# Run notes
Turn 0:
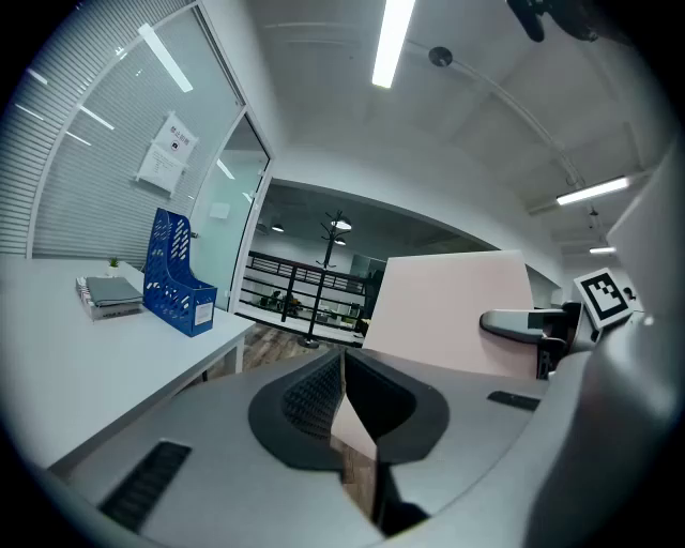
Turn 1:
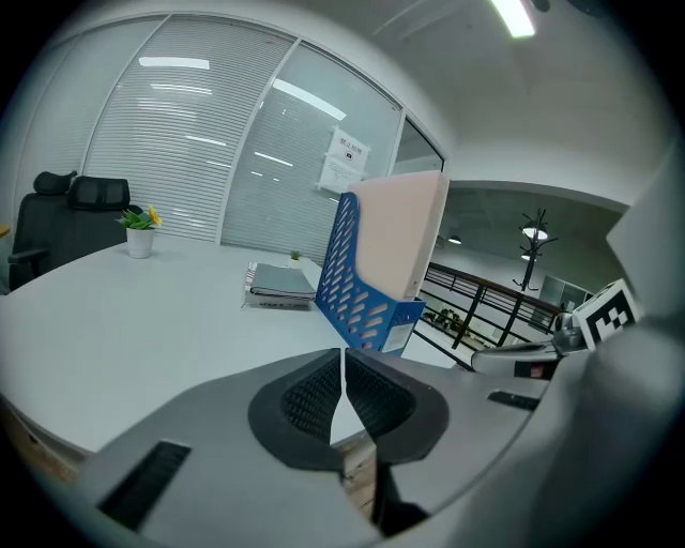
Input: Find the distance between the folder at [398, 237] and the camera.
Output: 0.8 ft
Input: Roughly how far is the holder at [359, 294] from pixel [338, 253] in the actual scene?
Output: 0.4 ft
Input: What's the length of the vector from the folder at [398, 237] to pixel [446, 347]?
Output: 6.8 ft
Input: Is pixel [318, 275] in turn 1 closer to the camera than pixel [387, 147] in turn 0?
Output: yep
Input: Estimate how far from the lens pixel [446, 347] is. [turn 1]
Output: 5.3 ft
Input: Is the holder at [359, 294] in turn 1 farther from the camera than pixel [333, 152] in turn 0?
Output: nope
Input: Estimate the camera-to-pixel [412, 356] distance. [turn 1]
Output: 1.0 ft
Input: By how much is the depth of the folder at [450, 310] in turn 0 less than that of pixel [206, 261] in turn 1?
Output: 1.0 ft
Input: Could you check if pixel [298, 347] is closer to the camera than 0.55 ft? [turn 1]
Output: nope
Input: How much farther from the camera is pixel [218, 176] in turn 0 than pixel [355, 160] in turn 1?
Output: 1.2 ft
